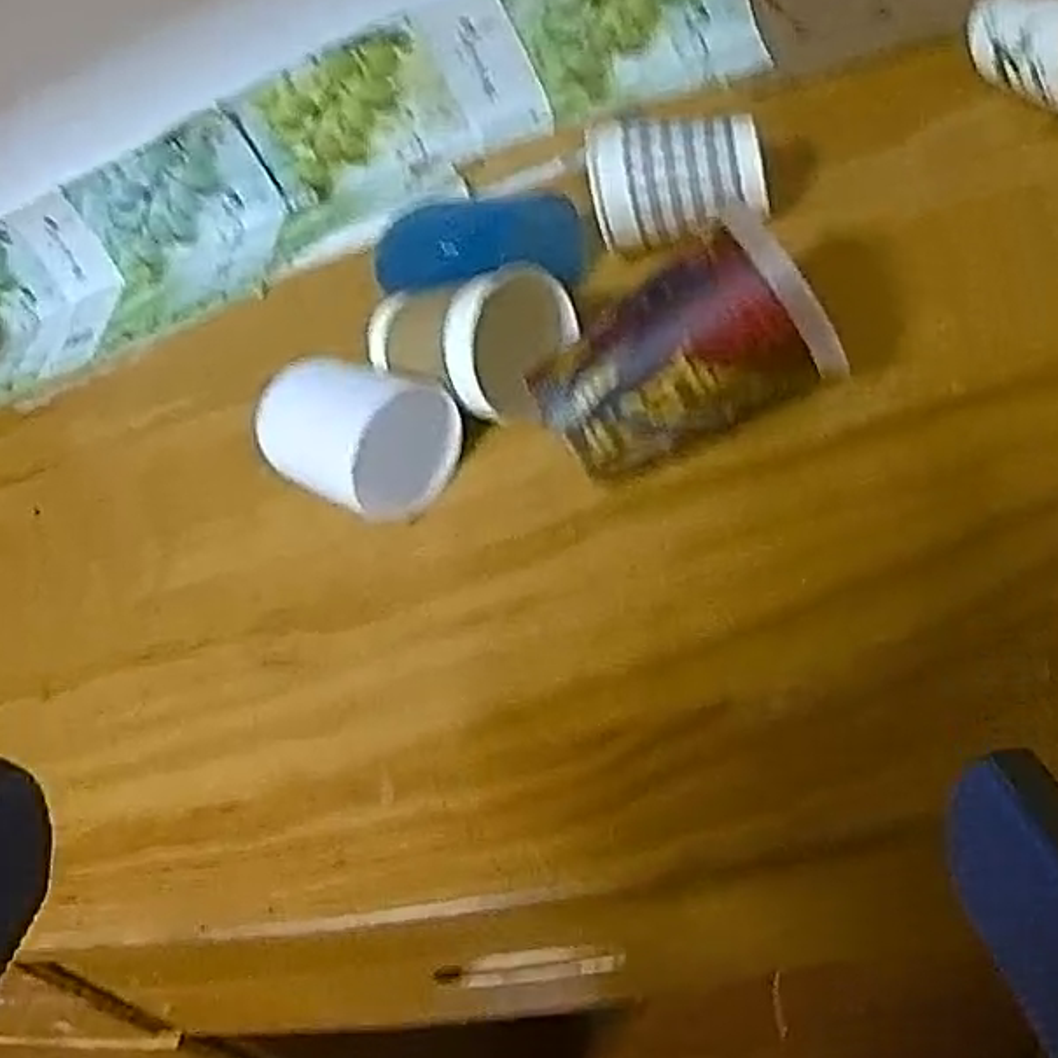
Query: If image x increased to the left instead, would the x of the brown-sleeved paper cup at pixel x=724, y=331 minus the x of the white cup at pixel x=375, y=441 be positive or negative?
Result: negative
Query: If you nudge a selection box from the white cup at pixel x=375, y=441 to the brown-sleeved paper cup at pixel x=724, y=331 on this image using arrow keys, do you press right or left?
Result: right
